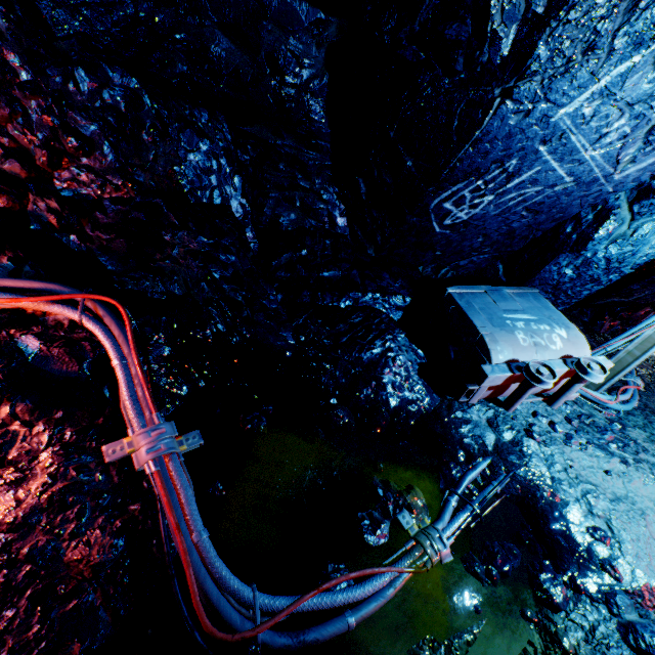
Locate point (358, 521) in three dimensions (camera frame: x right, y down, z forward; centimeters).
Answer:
(21, 133, 224)

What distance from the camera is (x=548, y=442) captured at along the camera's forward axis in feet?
10.3

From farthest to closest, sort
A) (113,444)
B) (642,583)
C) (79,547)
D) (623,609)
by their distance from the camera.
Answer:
1. (642,583)
2. (623,609)
3. (113,444)
4. (79,547)

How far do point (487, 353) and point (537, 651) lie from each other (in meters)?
2.12

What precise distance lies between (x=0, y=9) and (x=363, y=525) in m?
4.25

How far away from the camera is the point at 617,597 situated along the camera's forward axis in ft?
7.23

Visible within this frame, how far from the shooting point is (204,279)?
292cm

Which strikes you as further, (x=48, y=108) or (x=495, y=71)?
(x=48, y=108)

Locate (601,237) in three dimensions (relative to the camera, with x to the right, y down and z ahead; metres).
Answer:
(2.90, -0.95, 3.47)

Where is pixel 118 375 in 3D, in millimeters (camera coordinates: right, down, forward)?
(-1363, 310, 2133)

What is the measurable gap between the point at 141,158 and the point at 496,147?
2960 millimetres

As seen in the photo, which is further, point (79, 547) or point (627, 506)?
point (627, 506)

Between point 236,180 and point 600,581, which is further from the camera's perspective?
point 236,180

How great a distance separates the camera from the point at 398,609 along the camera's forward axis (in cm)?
190

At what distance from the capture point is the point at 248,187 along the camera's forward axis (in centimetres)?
355

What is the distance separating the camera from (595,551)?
2.45 metres

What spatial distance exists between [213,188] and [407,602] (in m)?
3.59

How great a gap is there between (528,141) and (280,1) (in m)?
2.16

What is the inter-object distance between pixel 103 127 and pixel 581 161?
401cm

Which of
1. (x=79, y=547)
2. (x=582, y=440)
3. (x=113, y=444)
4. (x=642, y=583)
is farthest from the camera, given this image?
(x=582, y=440)

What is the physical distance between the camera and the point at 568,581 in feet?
7.36

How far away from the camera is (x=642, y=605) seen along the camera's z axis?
2234 millimetres

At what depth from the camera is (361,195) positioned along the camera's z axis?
358cm
